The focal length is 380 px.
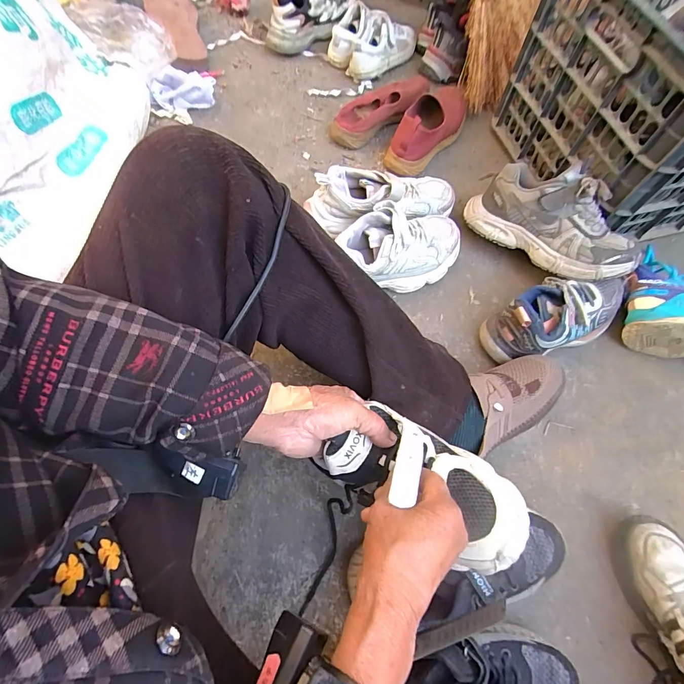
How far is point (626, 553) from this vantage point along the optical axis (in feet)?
1.364

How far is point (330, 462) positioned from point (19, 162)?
520 mm

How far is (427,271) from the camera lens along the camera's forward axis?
56.4 cm

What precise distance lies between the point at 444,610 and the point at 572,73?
708mm

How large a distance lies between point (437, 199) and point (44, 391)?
0.550 metres

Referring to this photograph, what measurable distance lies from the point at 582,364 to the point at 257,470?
468 millimetres

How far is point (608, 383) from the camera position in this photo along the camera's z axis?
53.0cm

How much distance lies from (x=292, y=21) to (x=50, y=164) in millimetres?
571

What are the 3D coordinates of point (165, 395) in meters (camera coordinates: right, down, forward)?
(-0.114, 0.035, 0.244)

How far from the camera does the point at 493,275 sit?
0.597 meters

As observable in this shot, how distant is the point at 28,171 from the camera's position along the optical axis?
47.0 cm

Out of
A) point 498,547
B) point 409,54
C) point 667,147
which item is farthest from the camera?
point 409,54

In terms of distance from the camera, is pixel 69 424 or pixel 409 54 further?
pixel 409 54

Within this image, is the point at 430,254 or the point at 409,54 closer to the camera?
the point at 430,254

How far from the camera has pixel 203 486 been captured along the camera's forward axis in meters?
0.288

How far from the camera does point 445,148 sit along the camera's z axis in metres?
0.721

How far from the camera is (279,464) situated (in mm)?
469

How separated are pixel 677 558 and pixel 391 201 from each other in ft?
1.719

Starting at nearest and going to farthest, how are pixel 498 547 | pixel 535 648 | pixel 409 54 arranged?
pixel 498 547 < pixel 535 648 < pixel 409 54

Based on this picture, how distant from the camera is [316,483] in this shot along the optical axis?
464mm

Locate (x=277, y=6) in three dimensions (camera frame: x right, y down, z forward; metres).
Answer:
(-0.130, -0.675, 0.761)

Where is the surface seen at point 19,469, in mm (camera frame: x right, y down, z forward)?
(-159, 63, 186)

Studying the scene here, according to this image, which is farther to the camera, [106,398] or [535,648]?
[535,648]
